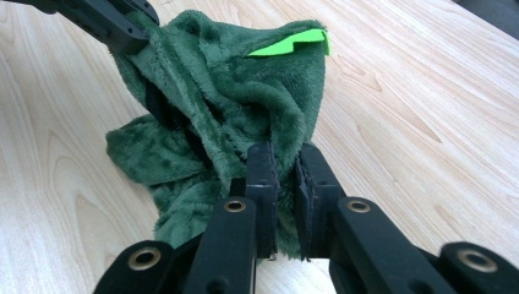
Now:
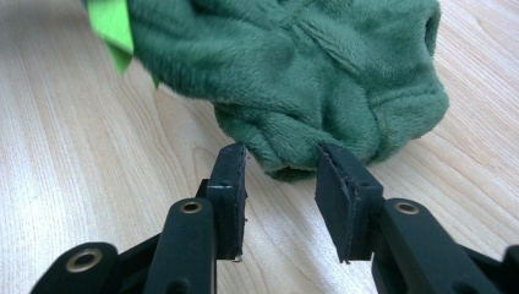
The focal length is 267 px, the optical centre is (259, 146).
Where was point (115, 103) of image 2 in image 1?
[39, 211]
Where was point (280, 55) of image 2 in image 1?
moved
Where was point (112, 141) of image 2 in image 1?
[31, 251]
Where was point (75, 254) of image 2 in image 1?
on the gripper
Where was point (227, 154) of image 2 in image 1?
on the gripper
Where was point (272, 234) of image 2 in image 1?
out of view
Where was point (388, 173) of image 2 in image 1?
[266, 276]
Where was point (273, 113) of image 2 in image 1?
moved
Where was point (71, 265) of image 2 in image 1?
on the gripper
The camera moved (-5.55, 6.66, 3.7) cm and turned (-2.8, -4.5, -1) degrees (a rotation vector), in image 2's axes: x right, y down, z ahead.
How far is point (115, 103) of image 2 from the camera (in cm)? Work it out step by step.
Same point in image 1: (39, 211)
Lens distortion: small
With the camera's turn undone = (39, 211) rotated by (2.8, 4.5, 1) degrees = (73, 191)
Disparity in y = 191 − 103 = 88 px
Pixels from centre = 191 − 146 = 45 px
Depth = (focal length × move down − pixels from centre × move ahead) / disparity = (267 × 6.66 − 45 × 3.7) / 88 = (1778.22 − 166.5) / 88 = 1611.72 / 88 = 18.3 cm
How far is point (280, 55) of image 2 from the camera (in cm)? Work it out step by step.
Same point in image 1: it moved, so can't triangulate
Estimated depth ≈ 11.0 cm
